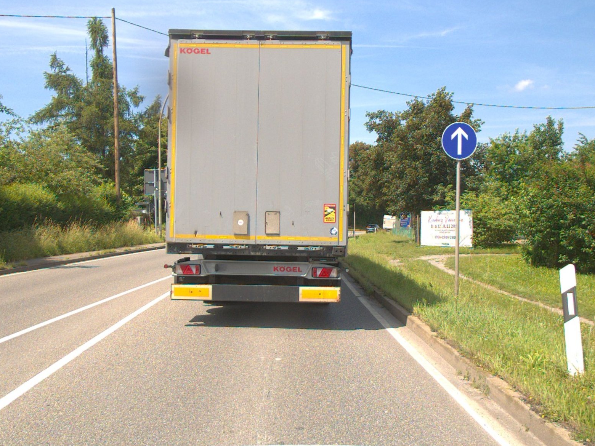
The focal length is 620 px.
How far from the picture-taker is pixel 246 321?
9.20 metres

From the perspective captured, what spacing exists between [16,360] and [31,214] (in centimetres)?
1703

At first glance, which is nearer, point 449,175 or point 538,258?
point 538,258

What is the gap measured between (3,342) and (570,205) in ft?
54.0

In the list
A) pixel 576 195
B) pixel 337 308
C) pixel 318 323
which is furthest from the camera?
pixel 576 195

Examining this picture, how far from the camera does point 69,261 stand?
19.4m

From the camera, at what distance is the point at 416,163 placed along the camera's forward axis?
35.1 m

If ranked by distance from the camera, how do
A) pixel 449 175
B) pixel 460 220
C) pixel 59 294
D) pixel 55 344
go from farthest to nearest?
pixel 449 175
pixel 460 220
pixel 59 294
pixel 55 344

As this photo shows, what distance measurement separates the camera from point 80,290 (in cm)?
1279

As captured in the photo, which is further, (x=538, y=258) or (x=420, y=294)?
(x=538, y=258)

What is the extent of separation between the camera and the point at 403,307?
10.1 m

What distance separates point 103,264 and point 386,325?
12.7 m

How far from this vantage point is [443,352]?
7.26 meters

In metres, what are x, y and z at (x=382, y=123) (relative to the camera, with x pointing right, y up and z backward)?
(6.07, 6.73, -43.95)

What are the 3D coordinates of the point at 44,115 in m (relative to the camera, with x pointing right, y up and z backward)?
(-15.61, 6.31, -37.50)

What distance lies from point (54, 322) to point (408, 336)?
4.99 m

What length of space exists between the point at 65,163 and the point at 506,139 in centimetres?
5270

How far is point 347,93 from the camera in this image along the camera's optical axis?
849 cm

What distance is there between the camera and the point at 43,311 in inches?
380

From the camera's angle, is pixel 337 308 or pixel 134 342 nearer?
pixel 134 342

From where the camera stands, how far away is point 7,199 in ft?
65.9

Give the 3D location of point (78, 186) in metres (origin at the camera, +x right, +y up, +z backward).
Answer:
(-9.41, 1.52, -26.24)

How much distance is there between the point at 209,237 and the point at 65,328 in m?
2.27
